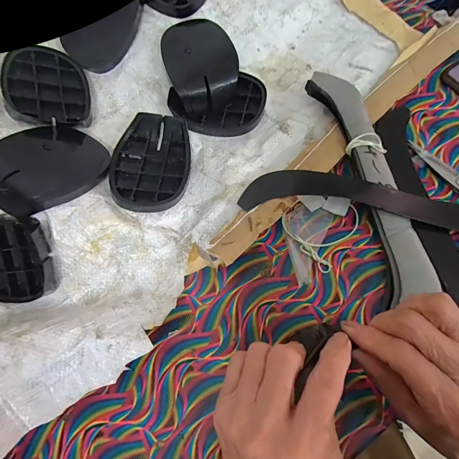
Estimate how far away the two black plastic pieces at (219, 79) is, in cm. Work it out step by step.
Opposite edges: (210, 20), (210, 136)
Real size ≈ 14.6 cm
Apparent size = 136 - 20 = 116 px
Focal length ≈ 300 px
Distance = focal length · real size / apparent size = 300 · 14.6 / 116 = 37.8 cm
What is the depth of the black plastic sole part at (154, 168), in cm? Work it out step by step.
Opposite edges: (149, 113), (149, 212)
Real size ≈ 11.8 cm
Apparent size = 212 - 113 = 99 px
Distance = focal length · real size / apparent size = 300 · 11.8 / 99 = 35.8 cm
